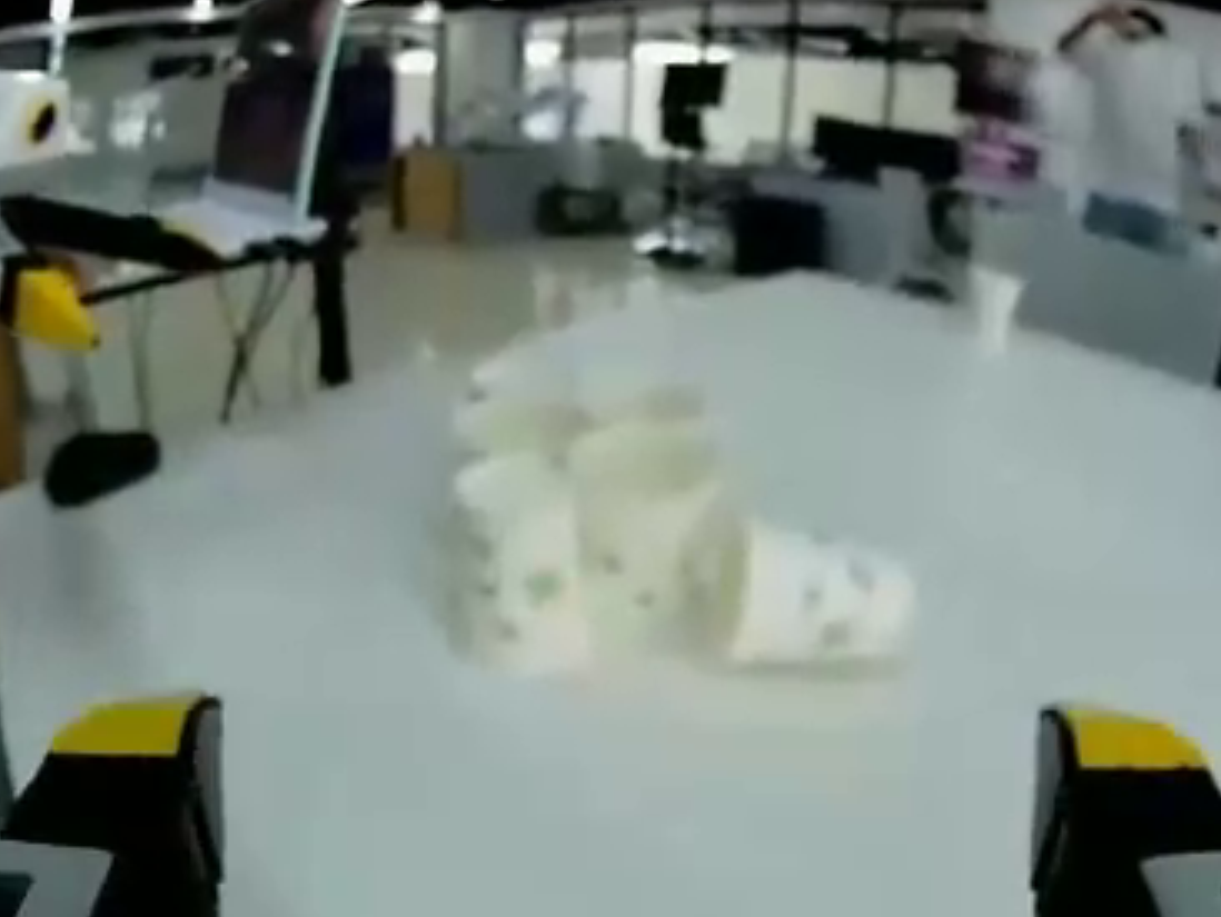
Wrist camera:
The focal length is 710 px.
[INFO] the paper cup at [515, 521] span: 10 cm.
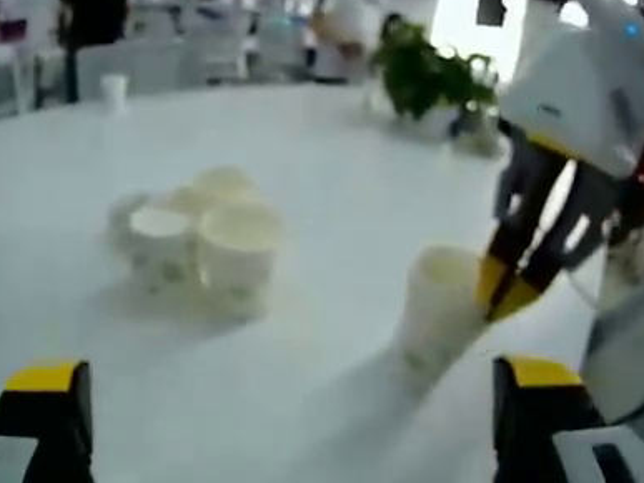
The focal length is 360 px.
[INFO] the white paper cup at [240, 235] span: 10 cm.
